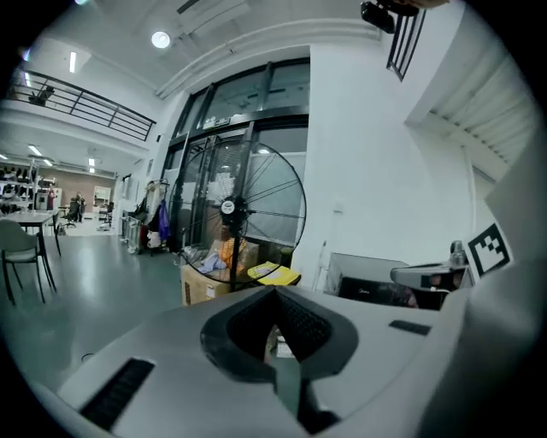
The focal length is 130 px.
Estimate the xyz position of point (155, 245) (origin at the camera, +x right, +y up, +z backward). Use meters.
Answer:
(-2.316, -0.477, -2.035)

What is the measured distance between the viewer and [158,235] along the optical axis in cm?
210.0

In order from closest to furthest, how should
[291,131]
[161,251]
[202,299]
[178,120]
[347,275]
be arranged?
1. [347,275]
2. [202,299]
3. [291,131]
4. [161,251]
5. [178,120]

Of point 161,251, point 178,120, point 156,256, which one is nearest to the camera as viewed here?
point 156,256

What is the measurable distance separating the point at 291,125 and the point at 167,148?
333.6cm

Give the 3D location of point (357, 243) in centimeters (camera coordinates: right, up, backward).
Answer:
(82.5, -21.4, -109.8)

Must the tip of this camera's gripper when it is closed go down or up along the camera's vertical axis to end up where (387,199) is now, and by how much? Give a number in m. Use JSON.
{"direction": "up", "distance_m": 0.261}

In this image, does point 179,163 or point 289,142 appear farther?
point 179,163

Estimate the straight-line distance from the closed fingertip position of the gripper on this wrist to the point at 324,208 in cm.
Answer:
122.9

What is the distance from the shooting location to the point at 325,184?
121.3 cm

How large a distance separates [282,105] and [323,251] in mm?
2466

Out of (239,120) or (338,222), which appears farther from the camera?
(239,120)

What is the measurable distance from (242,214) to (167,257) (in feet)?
8.228

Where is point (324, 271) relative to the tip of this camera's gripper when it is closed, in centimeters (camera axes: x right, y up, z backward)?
(49.7, -43.1, -103.4)

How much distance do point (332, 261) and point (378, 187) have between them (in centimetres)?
89.6

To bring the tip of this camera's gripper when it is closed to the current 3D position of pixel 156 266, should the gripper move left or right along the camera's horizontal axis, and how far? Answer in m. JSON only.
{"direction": "left", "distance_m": 1.956}

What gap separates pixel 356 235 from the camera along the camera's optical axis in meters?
1.103

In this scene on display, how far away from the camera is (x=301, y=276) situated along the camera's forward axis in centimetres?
121.5

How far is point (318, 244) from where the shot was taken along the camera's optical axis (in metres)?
1.225

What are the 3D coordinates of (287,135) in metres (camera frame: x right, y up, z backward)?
(0.248, 1.336, -1.794)

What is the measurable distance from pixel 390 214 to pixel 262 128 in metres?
2.198

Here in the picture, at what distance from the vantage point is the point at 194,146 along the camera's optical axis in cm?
235.5

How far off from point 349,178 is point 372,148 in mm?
439

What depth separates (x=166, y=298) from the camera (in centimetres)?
110.3

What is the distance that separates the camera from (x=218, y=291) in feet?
3.060

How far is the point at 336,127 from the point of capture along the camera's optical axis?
1161mm
